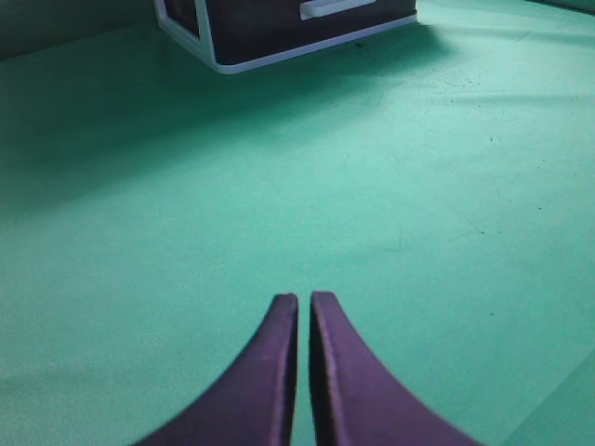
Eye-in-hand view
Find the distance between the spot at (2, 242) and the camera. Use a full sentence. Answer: The distance from the camera to the spot at (2, 242) is 0.348 m.
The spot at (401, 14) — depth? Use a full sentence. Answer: Judging by eye, the spot at (401, 14) is 0.677 m from the camera.
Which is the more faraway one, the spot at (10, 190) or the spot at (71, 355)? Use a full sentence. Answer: Of the spot at (10, 190) and the spot at (71, 355), the one with the larger depth is the spot at (10, 190).
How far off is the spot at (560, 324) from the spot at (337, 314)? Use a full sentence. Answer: The direct distance between the spot at (337, 314) and the spot at (560, 324) works out to 0.234 m.
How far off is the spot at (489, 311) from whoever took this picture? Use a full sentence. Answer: The range from the camera to the spot at (489, 311) is 0.287 m.
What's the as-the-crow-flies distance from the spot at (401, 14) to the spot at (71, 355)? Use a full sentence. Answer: The spot at (71, 355) lies at a distance from the spot at (401, 14) of about 0.619 m.
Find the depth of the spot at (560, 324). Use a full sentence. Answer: The image puts the spot at (560, 324) at a depth of 0.279 m.
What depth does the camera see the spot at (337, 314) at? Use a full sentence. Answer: Measured from the camera, the spot at (337, 314) is 0.105 m away.
